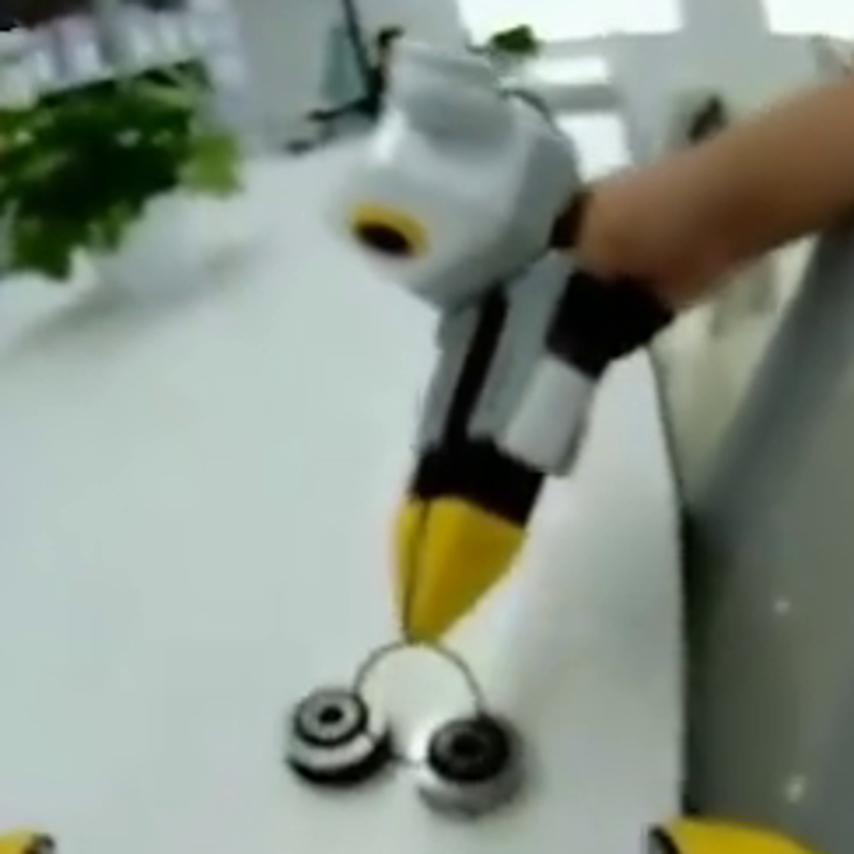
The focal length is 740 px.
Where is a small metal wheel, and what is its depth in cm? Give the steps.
Pixel: (334, 736)
Edge pixels: (288, 736), (386, 736)
Size in the image = 386 - 288 = 98 px
Real size ~ 3.8 cm
Depth = focal length * real size / size in the image = 740 * 3.8 / 98 = 28.7 cm
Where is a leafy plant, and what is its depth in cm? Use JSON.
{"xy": [85, 159], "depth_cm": 75.4}
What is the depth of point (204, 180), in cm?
83.3
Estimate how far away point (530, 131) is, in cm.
22.0
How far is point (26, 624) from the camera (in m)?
0.40
